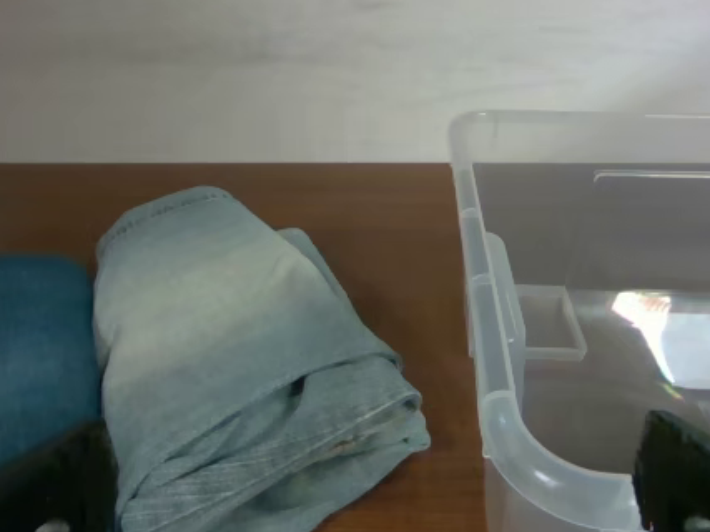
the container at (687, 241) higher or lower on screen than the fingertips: higher
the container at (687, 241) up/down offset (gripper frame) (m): 0.088 down
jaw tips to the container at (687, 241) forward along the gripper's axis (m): 0.273
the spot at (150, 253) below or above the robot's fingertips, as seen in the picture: above
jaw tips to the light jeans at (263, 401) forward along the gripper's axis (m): 0.131
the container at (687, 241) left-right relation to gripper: right
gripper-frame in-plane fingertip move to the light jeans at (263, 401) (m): 0.056 to the left, then 0.107 down
